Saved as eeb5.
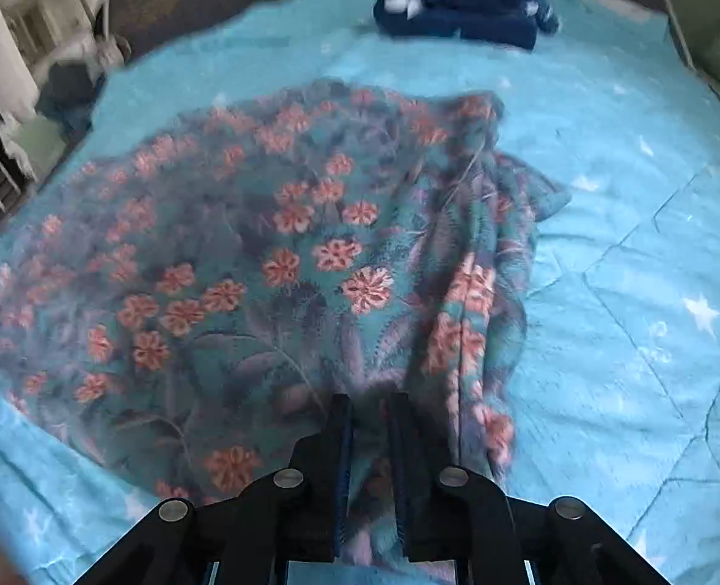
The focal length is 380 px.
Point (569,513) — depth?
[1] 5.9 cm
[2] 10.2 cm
1
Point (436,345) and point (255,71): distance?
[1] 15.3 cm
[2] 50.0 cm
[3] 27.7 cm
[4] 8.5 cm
2
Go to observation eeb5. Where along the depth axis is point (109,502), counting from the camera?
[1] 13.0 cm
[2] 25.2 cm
1
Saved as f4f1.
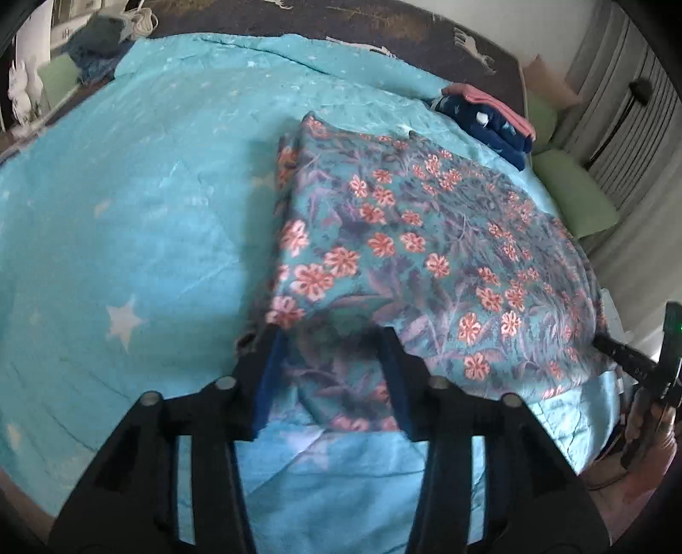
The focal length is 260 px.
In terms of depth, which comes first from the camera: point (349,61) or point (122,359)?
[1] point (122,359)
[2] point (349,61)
1
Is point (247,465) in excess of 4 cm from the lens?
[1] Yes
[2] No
1
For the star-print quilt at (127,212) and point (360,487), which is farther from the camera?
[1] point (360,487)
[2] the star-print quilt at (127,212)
2
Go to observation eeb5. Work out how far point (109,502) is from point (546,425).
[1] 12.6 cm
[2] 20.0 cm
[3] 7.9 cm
2
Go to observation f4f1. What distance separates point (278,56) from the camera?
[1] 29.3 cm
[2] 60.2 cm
2
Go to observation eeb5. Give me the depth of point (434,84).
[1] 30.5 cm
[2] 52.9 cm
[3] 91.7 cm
1
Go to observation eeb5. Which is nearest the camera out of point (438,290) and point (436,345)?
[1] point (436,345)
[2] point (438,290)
1
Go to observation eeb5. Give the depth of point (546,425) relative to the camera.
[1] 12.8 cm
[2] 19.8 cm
1
